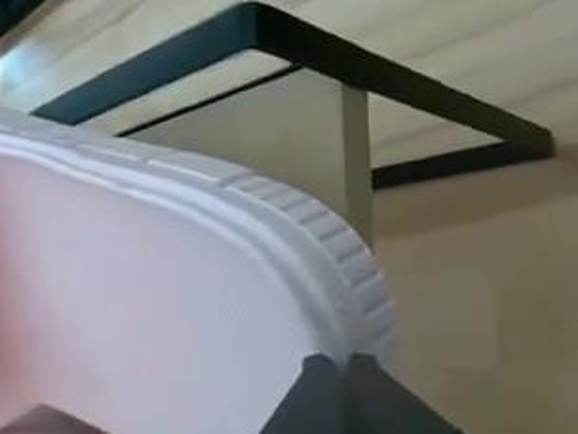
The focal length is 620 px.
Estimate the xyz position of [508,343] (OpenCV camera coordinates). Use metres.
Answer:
(0.095, 0.055, 0.266)

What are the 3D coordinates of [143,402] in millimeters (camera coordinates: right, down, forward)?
(-37, 47, 155)

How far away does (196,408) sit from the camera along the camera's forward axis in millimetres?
144

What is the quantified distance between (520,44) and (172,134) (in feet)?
0.557

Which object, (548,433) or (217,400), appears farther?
(548,433)

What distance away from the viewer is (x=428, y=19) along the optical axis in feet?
1.028

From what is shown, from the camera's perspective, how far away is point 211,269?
132 millimetres

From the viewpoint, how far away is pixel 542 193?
0.868ft

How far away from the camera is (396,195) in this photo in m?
0.315

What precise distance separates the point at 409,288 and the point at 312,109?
0.161 m

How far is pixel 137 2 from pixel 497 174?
33.4 centimetres

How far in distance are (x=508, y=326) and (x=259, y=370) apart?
0.567 feet

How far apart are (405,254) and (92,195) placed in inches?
7.57

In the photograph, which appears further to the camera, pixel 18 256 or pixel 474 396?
pixel 474 396

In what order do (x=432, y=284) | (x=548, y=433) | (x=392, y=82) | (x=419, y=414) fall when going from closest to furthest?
(x=419, y=414) < (x=392, y=82) < (x=548, y=433) < (x=432, y=284)

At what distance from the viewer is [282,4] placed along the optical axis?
38.4cm

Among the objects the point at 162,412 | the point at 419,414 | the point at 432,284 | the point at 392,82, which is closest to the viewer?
the point at 419,414

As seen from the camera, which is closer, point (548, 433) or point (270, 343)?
point (270, 343)

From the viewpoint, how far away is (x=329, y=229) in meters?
0.126

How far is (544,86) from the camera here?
0.270 m

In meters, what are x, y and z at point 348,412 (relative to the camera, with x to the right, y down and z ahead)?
(0.008, 0.027, 0.085)

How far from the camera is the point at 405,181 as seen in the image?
31.3 centimetres
